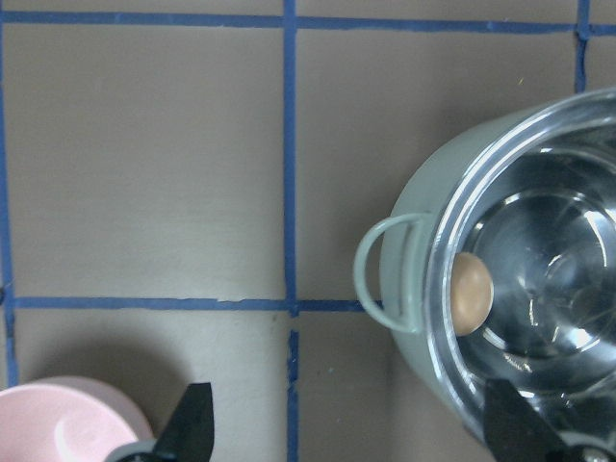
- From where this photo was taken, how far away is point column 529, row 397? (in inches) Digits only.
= 13
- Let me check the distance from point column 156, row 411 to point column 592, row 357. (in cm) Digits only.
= 36
